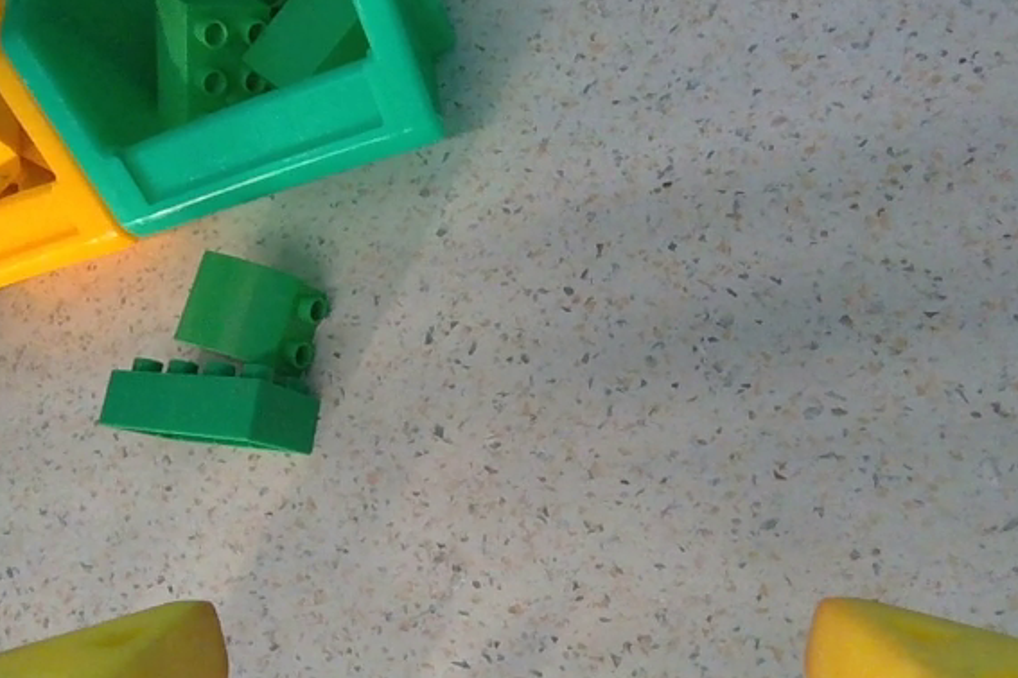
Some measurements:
1. Estimate the green lego near x=252, y=314's real width, not how big it looks in the image. Use m. A rough figure will do.
around 0.04 m
2. If you stretched a string from the green container near x=79, y=27 straight to the green lego near x=252, y=314, how long would it be, in m? A rough figure will do.
around 0.11 m
